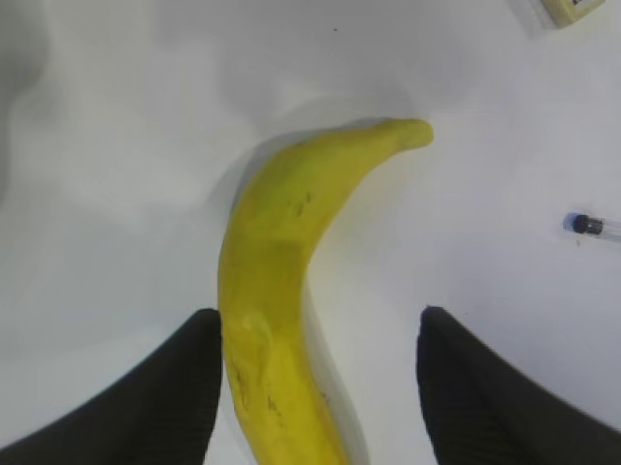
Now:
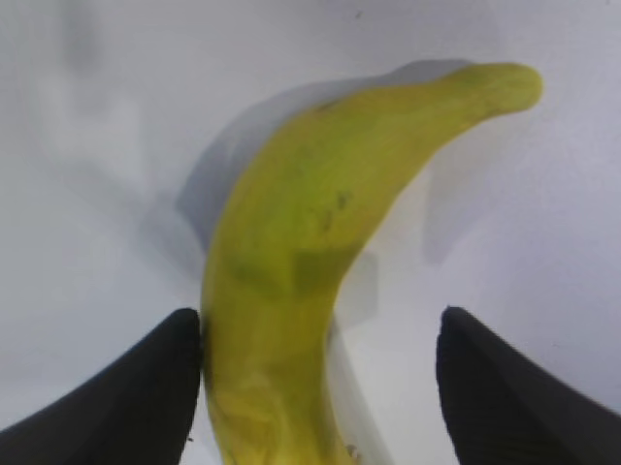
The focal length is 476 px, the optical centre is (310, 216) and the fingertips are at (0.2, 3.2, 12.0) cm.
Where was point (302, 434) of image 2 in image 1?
[284, 353]
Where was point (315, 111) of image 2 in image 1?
[293, 146]
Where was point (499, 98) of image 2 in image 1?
[405, 139]
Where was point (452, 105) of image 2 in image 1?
[377, 143]
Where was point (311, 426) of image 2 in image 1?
[290, 347]
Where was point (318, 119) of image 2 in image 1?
[295, 150]
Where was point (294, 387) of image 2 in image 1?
[279, 320]
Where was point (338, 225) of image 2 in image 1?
[307, 212]
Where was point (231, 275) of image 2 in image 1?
[239, 241]
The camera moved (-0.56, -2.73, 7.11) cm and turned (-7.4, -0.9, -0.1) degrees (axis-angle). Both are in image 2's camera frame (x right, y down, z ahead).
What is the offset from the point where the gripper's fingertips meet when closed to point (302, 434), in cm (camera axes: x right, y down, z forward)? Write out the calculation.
Same point in image 1: (284, 353)
Lens distortion: small
Without the rotation = (284, 353) rotated by (7.4, 0.9, 0.1) degrees = (292, 288)
Shift in y = 288 - 434 = -146 px
Pixels from centre = 288 - 216 = 72 px
Depth = (focal length × move down - pixels from centre × move ahead) / shift = (476 × (-2.73) - 72 × 7.11) / (-146) = (-1299.48 - 511.92) / (-146) = -1811.4 / (-146) = 12.4 cm
Right of the camera = (x - centre x) × depth / focal length = (302 - 310) × 12.4 / 476 = -0.2 cm
Down from the camera = (y - centre y) × depth / focal length = (434 - 216) × 12.4 / 476 = 5.7 cm
Offset = (right, down, depth) - fingertips = (-0.2, 5.7, 12.4) - (0.2, 3.2, 12.0) = (-0.4, 2.5, 0.4) cm
Would closing now pinch that exact spot? no
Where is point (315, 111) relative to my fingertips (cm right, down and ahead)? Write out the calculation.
Same point in image 1: (293, 146)
Lens distortion: small
Without the rotation = (293, 146) rotated by (7.4, 0.9, 0.1) degrees = (300, 82)
Shift in y = 82 - 111 = -29 px
Pixels from centre = 82 - 216 = -134 px
Depth = (focal length × move down - pixels from centre × move ahead) / shift = (476 × (-2.73) - (-134) × 7.11) / (-29) = (-1299.48 - (-952.74)) / (-29) = -346.74 / (-29) = 12.0 cm
Right of the camera = (x - centre x) × depth / focal length = (315 - 310) × 12.0 / 476 = 0.1 cm
Down from the camera = (y - centre y) × depth / focal length = (111 - 216) × 12.0 / 476 = -2.6 cm
Offset = (right, down, depth) - fingertips = (0.1, -2.6, 12.0) - (0.2, 3.2, 12.0) = (-0.1, -5.8, 0.0) cm
Would closing now pinch that exact spot? no
